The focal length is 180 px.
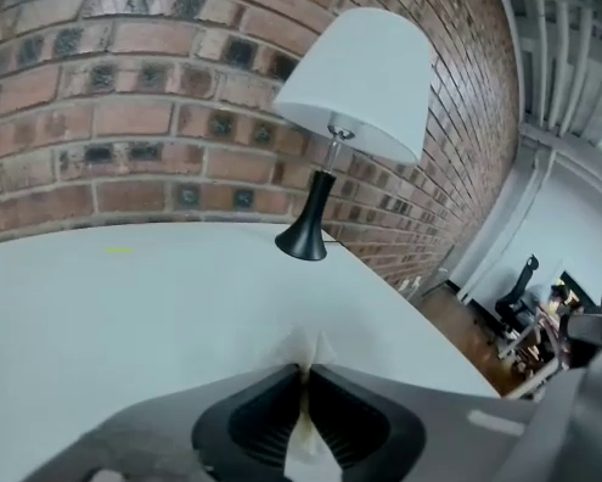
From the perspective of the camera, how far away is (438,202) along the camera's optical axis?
0.80 metres

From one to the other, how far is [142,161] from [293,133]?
0.845 ft

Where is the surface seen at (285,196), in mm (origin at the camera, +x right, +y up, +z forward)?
(-33, 94, 389)

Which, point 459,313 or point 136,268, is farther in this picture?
point 459,313

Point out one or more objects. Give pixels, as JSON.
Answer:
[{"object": "white tissue", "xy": [314, 353]}]

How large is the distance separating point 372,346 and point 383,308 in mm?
82

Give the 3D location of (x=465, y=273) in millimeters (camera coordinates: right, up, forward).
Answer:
(2434, -381, 2173)

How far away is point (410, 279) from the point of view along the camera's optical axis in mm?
1175

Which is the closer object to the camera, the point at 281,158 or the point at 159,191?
the point at 159,191

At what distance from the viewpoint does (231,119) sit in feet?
0.88

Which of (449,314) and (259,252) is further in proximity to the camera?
(449,314)

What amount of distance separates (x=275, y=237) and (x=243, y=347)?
227 millimetres

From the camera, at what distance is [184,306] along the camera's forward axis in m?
0.15

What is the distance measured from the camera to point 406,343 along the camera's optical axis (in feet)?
0.62

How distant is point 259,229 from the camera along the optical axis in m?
0.36

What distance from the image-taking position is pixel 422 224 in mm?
822

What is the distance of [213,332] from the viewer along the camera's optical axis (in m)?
0.14

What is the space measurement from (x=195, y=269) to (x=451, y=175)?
1.07 m
